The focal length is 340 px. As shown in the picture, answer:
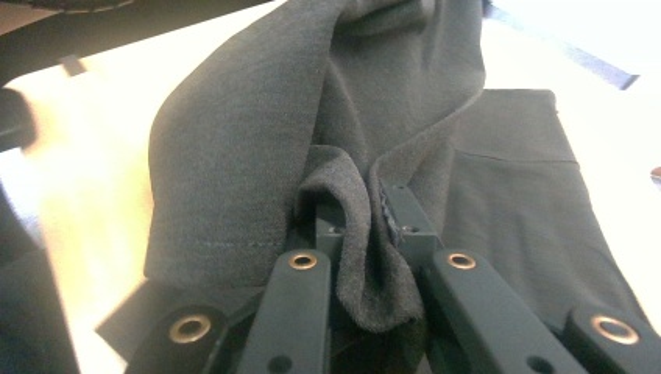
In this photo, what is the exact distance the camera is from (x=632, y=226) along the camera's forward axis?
0.31 metres

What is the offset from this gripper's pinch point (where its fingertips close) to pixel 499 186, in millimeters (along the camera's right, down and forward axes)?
(148, -10, 198)

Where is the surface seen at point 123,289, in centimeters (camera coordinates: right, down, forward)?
(-15.8, 7.8, 25.9)

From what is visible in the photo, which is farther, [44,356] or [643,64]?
[643,64]

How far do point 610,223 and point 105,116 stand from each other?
525mm

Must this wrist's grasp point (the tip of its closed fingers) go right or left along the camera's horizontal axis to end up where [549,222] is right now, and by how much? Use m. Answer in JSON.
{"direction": "right", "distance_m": 0.180}

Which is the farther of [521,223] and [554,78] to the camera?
[554,78]

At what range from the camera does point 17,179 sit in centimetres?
31.7

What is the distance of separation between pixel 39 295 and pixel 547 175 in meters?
0.44

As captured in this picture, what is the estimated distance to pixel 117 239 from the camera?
0.934 ft

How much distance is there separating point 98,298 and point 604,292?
0.38m

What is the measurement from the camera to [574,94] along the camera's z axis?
42.4 cm

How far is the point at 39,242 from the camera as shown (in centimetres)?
28.0

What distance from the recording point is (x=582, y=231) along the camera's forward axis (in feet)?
0.93

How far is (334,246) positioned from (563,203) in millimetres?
299

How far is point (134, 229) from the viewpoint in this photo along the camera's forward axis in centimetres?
29.0

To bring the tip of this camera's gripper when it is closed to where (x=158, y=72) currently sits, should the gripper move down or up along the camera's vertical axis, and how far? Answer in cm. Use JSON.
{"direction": "up", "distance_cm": 15.4}

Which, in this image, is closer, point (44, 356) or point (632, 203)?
point (44, 356)

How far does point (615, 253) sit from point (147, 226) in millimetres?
408

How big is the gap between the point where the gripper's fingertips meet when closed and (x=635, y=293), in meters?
0.30

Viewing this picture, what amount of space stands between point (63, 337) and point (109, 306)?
0.03m

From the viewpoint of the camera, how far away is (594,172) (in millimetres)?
348

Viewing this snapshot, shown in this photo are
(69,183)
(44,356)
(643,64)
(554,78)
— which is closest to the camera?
(44,356)

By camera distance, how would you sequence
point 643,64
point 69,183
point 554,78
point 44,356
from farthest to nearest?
point 643,64 > point 554,78 > point 69,183 > point 44,356

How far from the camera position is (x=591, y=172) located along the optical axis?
1.140ft

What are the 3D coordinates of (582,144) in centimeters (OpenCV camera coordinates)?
(28.0, -4.9, 37.2)

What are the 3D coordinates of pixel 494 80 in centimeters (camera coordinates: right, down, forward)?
(21.5, -14.0, 43.6)
